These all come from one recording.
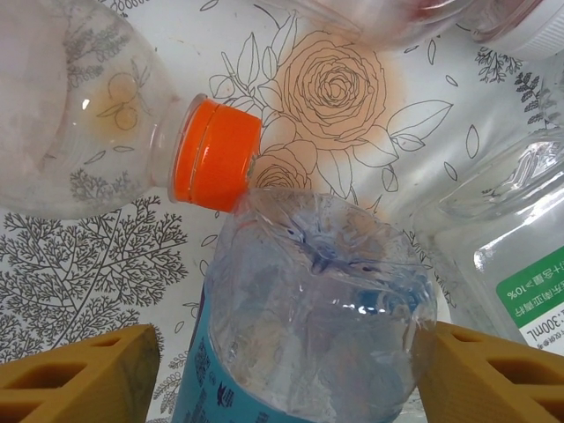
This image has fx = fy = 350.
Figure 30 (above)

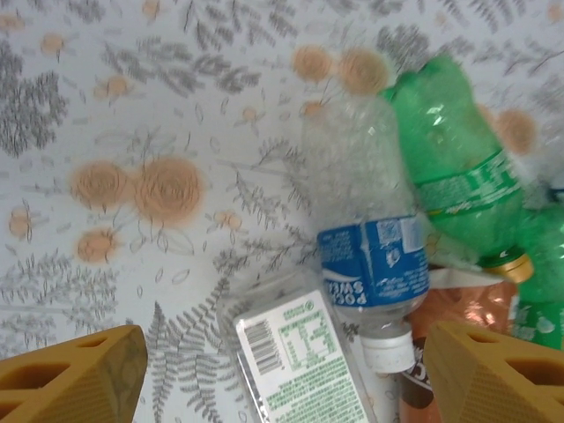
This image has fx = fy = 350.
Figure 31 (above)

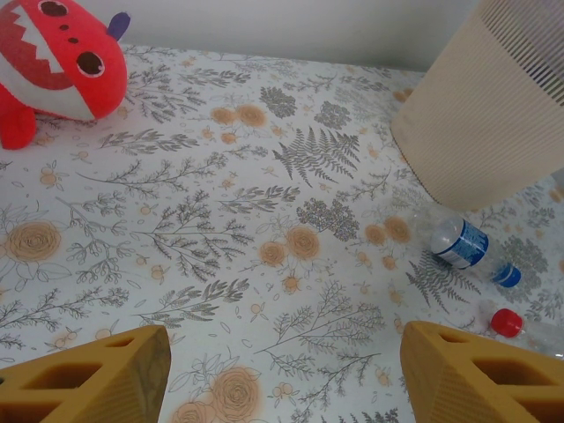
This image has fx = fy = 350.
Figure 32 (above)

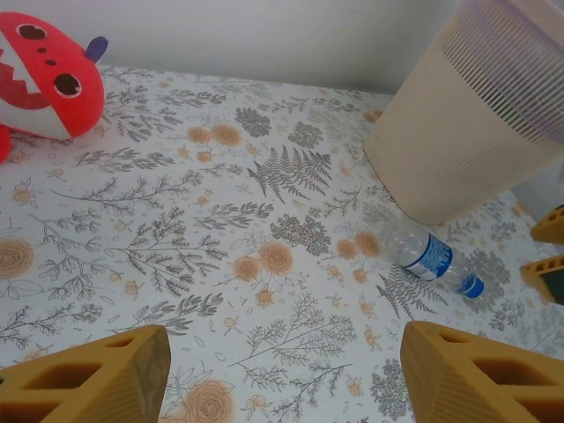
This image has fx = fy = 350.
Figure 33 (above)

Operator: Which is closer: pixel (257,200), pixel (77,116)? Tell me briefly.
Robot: Between pixel (257,200) and pixel (77,116), the one closer to the camera is pixel (77,116).
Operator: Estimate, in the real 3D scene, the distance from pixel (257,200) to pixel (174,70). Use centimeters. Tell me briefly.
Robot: The estimated distance from pixel (174,70) to pixel (257,200) is 28.6 cm.
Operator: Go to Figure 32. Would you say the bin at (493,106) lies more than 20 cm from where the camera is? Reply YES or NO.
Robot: YES
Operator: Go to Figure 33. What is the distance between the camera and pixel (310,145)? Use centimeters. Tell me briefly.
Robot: Pixel (310,145) lies at roughly 55.4 cm from the camera.
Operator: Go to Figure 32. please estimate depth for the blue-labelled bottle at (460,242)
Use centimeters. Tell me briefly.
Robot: Measured from the camera, the blue-labelled bottle at (460,242) is 42.3 cm away.
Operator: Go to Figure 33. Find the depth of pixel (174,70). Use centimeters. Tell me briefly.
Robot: Relative to the camera, pixel (174,70) sits at a depth of 56.8 cm.
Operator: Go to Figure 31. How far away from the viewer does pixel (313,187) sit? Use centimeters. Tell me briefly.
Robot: Pixel (313,187) has a depth from the camera of 22.4 cm.
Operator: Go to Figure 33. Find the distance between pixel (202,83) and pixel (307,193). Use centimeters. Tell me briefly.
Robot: The real-world distance between pixel (202,83) and pixel (307,193) is approximately 23.8 cm.
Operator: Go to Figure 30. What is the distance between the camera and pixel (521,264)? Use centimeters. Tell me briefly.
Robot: The distance from the camera to pixel (521,264) is 10.1 cm.
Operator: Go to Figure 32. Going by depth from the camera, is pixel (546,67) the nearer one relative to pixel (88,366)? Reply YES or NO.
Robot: NO
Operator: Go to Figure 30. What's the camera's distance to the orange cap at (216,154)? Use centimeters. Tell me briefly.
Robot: Seen from the camera, the orange cap at (216,154) lies at a depth of 9.1 cm.
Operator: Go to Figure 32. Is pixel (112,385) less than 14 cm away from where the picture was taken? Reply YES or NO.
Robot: YES
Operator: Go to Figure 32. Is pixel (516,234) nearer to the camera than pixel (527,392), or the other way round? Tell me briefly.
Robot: Between pixel (527,392) and pixel (516,234), the one that comes first in depth is pixel (527,392).
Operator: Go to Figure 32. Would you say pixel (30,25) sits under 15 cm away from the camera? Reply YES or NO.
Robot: NO
